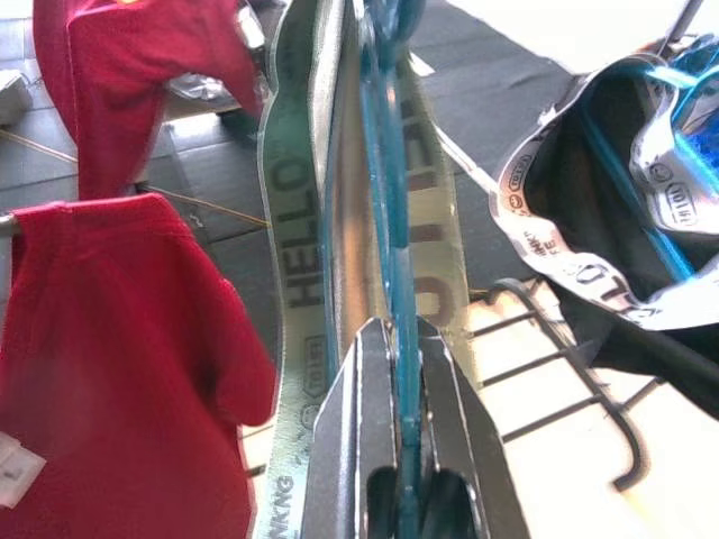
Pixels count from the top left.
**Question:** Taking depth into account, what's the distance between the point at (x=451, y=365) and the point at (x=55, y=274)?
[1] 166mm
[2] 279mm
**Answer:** 2

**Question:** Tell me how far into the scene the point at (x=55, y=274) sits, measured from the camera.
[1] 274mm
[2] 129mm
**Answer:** 1

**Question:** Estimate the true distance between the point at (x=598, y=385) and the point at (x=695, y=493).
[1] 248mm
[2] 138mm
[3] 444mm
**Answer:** 1

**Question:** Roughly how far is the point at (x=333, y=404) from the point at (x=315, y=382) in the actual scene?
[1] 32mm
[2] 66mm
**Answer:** 2

